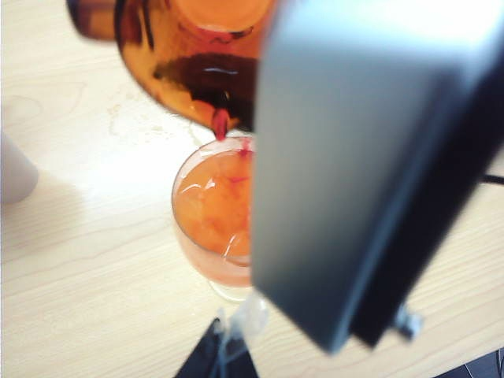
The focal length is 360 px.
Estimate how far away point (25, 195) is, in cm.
37.7
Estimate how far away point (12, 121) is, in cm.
41.4
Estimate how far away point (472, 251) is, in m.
0.37
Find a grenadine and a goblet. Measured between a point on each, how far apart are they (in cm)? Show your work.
Grenadine: pixel (221, 124), depth ≈ 12.7 cm
Goblet: pixel (213, 213), depth ≈ 18.6 cm
Difference across the image ≈ 3.7 cm
Depth difference = 18.6 - 12.7 = 5.9 cm
Total distance = √(difference across the image² + depth difference²) = √(3.7² + 5.9²) = 7.0 cm
